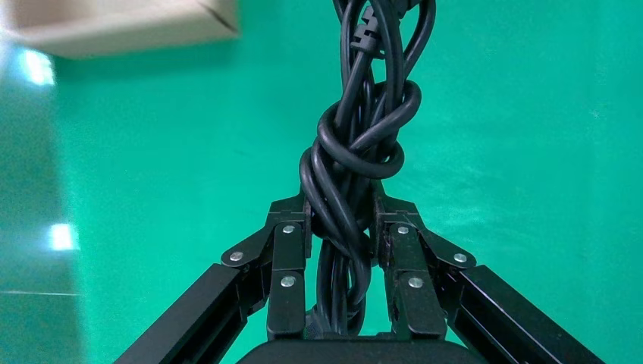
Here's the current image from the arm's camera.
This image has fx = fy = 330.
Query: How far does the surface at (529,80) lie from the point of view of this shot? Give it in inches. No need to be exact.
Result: ~10 inches
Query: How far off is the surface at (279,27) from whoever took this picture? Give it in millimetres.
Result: ~279 millimetres
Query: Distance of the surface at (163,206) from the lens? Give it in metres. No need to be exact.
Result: ~0.31 metres
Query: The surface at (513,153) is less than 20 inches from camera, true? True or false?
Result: true
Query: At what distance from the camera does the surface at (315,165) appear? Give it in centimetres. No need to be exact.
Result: ~14 centimetres
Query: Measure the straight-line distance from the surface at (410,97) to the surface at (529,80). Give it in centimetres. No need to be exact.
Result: ~19 centimetres
